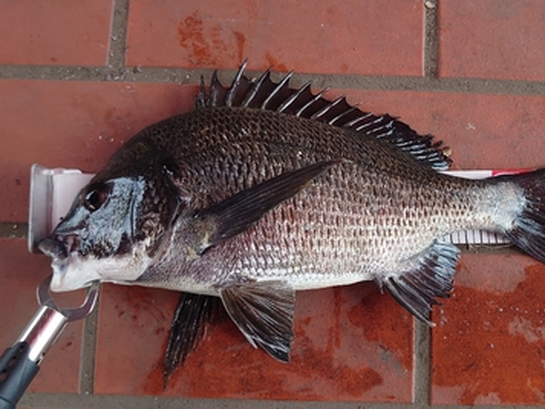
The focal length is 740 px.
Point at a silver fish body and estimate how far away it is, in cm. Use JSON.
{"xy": [297, 210], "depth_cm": 50.5}
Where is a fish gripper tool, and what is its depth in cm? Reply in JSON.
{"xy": [28, 351], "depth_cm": 44.6}
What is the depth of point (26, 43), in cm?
58.2
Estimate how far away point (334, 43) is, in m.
0.583
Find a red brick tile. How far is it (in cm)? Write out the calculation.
Location: (239, 369)
Edge pixels: (98, 348), (411, 351)
Apparent span = √((411 - 98)² + (351 - 348)²) = 313 px
Actual span ≈ 23.7 cm
Depth = focal length · actual span / apparent span = 740 · 23.7 / 313 = 56.0 cm
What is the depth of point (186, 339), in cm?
54.1
